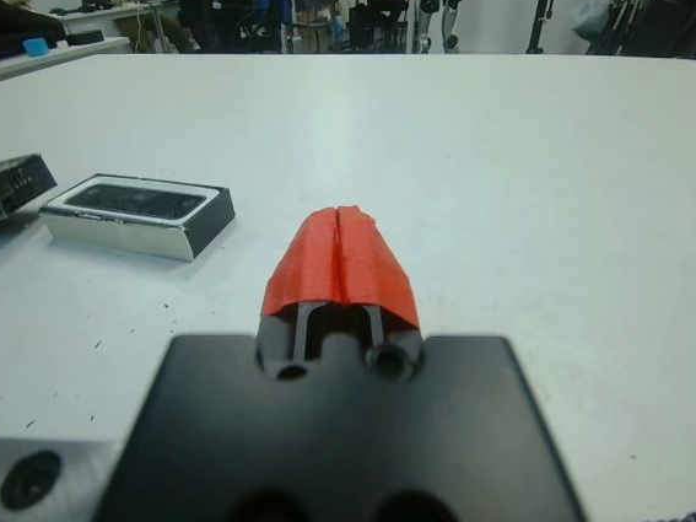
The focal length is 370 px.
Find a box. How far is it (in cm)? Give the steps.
Pixel: (160, 218)
Opposite edges: (44, 206), (224, 226)
Size in pixels = sqrt((224 - 44)^2 + (226 - 206)^2) = 181 px
Physical size: about 10.8 cm
Distance = focal length * physical size / size in pixels = 370 * 10.8 / 181 = 22.1 cm
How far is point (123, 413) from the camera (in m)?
0.131
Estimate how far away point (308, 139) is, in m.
0.345
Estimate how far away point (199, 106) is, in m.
0.460
